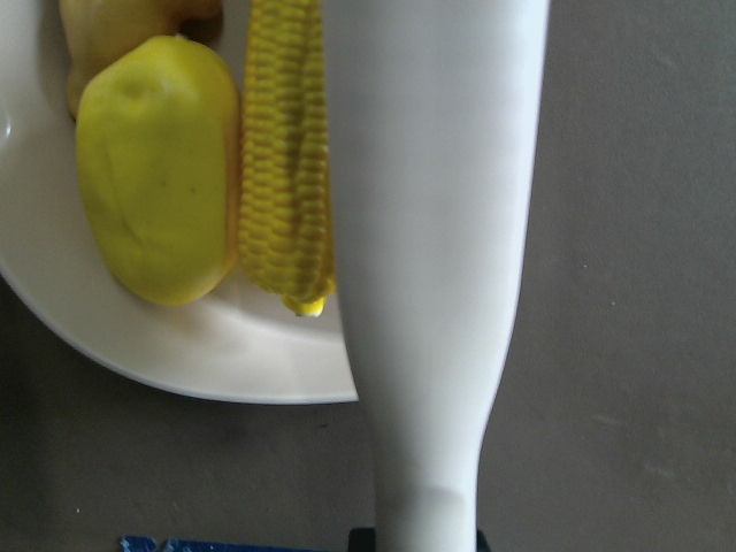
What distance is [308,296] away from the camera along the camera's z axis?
175 millimetres

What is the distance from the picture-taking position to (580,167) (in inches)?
8.18

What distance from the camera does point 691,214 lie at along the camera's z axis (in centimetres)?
20.7

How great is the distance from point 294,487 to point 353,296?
0.596 feet

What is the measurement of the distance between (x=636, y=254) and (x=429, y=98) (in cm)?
15.5

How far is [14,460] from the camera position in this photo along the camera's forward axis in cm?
27.1

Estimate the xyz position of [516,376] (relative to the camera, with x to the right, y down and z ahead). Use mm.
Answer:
(64, 44, 231)

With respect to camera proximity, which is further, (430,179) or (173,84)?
(173,84)

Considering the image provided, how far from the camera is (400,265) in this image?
0.100 m

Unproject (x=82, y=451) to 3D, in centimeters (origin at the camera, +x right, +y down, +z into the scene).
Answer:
(-14.3, 8.8, 26.5)

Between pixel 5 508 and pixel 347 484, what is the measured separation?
18.5 centimetres

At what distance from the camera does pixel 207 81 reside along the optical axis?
0.174 m

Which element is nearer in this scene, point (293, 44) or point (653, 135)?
point (293, 44)

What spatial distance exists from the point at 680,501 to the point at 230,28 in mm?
277

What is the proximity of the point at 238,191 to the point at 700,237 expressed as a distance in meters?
0.177

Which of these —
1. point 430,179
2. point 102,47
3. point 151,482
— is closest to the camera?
point 430,179

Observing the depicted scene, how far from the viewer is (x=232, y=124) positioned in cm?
17.7

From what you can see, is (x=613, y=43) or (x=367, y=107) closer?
(x=367, y=107)

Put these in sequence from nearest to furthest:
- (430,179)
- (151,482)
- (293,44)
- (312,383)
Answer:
1. (430,179)
2. (293,44)
3. (312,383)
4. (151,482)

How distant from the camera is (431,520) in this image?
10.5cm

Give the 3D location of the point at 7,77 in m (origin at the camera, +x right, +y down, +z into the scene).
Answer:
(-0.144, -0.078, 0.210)

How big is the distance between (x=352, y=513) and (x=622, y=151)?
0.200 metres

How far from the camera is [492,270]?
0.101 metres
